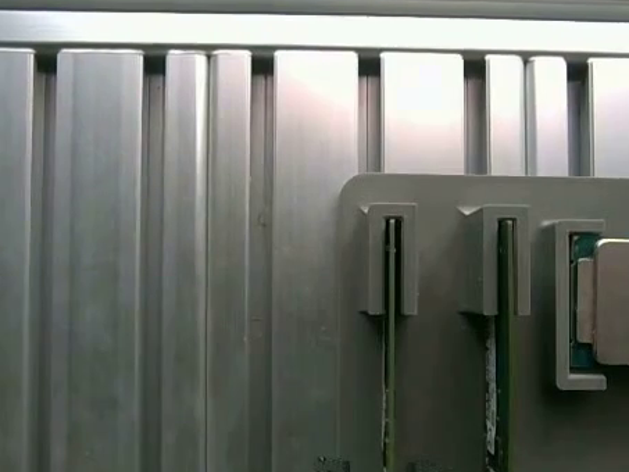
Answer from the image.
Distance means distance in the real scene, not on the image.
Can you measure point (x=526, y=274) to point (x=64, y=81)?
0.178 m
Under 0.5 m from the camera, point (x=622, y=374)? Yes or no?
yes
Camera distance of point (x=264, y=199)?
0.206 m
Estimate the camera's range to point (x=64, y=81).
0.210 m
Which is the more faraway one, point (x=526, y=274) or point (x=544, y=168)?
point (x=544, y=168)
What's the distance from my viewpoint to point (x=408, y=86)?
0.207 m
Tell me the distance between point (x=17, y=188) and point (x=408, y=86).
0.148 m
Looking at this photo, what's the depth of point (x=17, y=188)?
0.207 m
